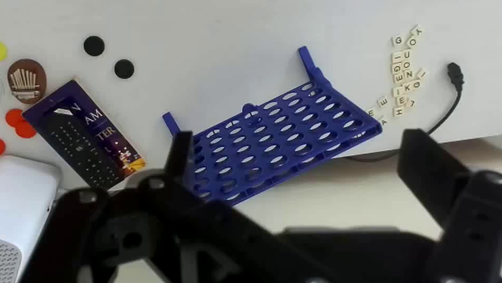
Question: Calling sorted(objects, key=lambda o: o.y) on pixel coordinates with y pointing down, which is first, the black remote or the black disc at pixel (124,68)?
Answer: the black disc

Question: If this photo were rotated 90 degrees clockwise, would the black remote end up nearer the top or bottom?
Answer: top

